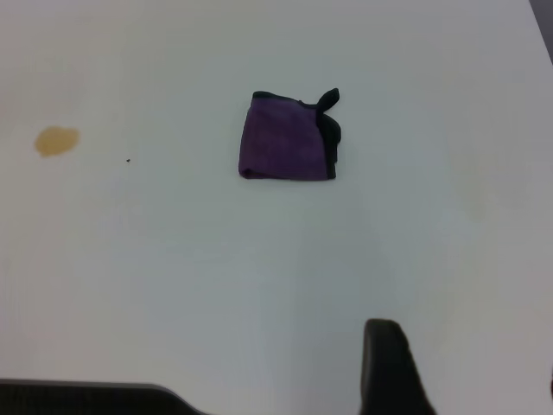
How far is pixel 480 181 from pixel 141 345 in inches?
15.85

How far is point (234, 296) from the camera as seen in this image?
51.5cm

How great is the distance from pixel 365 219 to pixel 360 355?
0.150 meters

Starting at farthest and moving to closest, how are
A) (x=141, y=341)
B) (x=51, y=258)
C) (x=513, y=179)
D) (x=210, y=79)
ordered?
1. (x=210, y=79)
2. (x=513, y=179)
3. (x=51, y=258)
4. (x=141, y=341)

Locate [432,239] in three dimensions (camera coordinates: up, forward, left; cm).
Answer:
(-2.9, 55.2, -16.8)

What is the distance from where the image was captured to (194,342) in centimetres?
49.0

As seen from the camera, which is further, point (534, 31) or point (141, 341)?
point (534, 31)

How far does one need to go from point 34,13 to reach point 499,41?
2.119ft

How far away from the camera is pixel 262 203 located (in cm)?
57.5

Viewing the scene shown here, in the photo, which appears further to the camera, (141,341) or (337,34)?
(337,34)

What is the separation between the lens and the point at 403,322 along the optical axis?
50.2 centimetres

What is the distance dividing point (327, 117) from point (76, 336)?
36.5 centimetres

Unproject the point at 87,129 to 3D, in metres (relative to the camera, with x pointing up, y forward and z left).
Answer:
(0.098, 0.629, 0.219)

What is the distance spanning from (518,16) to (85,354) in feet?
2.347

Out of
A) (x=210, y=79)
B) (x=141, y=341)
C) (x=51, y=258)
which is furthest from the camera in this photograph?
(x=210, y=79)

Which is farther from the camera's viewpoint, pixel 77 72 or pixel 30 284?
pixel 77 72

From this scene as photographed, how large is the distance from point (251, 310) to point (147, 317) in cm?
9.9

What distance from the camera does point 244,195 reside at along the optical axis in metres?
0.581

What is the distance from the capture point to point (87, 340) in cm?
49.0

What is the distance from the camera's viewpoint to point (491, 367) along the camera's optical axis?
48.0 centimetres

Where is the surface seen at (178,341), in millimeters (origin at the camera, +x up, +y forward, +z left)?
(-120, 491, 87)

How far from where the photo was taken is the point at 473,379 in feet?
1.555

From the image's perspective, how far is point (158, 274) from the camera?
0.528 metres
